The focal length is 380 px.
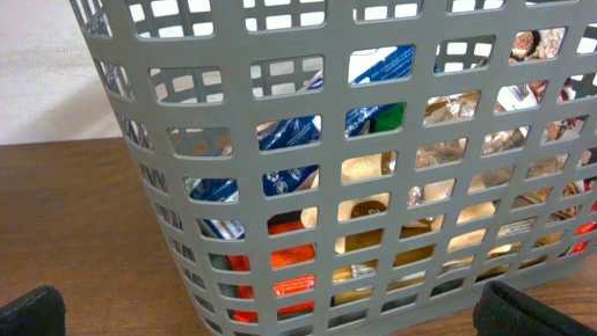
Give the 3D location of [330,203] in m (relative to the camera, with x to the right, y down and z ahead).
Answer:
(0.015, 0.016, 0.171)

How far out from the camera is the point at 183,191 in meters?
0.155

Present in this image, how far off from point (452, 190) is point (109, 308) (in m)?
0.280

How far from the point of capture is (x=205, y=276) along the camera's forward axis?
0.190 meters

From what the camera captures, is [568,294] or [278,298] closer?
[278,298]

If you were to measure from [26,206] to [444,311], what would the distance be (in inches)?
18.25

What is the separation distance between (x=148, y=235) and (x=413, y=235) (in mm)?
280

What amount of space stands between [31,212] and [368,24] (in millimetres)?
457

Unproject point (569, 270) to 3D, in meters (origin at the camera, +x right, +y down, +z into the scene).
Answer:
(0.223, 0.084, 0.311)

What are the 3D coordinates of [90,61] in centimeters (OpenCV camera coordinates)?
(-30.7, -15.7, 54.6)

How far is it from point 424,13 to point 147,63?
9.6 cm

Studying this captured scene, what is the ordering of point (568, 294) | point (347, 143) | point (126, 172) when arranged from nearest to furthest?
point (347, 143), point (568, 294), point (126, 172)

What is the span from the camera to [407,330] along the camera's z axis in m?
0.281

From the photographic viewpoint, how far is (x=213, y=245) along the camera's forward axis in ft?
0.564

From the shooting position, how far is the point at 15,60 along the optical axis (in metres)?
0.536

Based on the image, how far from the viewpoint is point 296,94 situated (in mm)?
136

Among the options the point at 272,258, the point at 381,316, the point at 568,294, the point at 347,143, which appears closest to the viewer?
the point at 347,143

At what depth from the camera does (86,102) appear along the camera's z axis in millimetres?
574

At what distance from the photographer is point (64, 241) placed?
0.378 metres

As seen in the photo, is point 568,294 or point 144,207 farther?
point 144,207

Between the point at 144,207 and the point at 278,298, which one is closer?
the point at 278,298

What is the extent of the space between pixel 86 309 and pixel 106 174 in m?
0.238

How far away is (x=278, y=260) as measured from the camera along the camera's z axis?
0.630 feet
